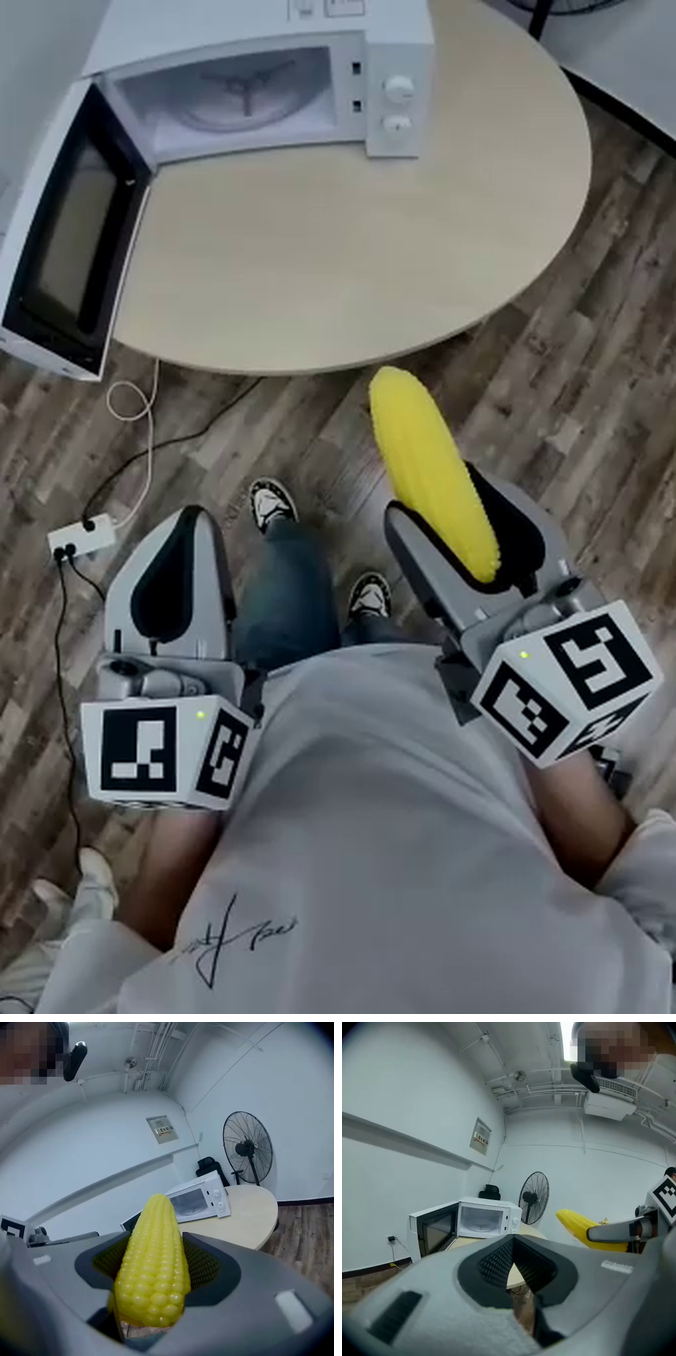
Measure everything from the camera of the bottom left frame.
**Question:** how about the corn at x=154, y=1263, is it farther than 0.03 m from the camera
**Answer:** yes

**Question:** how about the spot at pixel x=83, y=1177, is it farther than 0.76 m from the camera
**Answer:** yes

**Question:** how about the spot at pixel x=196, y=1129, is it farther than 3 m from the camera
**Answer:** no

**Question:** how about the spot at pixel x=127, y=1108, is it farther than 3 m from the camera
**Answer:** no

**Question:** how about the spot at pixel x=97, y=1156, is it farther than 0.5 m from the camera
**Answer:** yes

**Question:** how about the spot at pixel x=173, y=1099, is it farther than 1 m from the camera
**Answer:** yes

